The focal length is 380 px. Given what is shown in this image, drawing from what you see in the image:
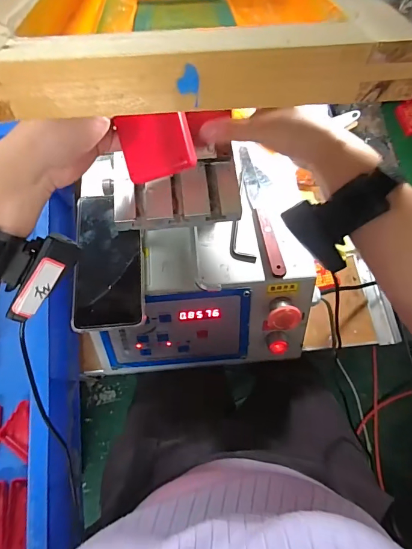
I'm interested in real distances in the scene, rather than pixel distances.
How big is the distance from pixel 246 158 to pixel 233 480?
0.36 m

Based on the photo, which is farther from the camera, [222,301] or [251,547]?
[222,301]

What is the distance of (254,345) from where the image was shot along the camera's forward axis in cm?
51.0

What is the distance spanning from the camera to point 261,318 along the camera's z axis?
47.6 centimetres

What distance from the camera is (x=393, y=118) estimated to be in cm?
62.5

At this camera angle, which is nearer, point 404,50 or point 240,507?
point 404,50

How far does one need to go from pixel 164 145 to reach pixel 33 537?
40.1cm

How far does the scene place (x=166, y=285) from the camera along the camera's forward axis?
1.419 ft

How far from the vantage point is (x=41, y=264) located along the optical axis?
10.80 inches

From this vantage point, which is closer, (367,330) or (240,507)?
(240,507)

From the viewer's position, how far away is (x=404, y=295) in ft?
1.03

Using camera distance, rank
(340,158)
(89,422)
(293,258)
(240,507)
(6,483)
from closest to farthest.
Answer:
(340,158), (240,507), (293,258), (6,483), (89,422)

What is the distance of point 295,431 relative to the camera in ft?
1.79

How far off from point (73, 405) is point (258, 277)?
0.32 metres

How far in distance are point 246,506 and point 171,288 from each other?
0.22 metres

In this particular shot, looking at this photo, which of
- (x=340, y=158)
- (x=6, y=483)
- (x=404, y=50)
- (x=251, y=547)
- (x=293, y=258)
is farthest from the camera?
(x=6, y=483)

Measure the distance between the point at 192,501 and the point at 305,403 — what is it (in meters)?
0.31

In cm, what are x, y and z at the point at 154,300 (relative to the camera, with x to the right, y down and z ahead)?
(-6.0, 2.8, 43.5)

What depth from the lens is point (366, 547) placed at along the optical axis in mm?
235

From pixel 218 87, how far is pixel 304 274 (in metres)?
0.31

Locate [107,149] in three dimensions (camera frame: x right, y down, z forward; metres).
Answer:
(-0.083, -0.106, 0.308)

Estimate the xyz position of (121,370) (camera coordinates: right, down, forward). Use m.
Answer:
(-0.115, 0.129, 0.522)

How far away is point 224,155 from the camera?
0.36 metres
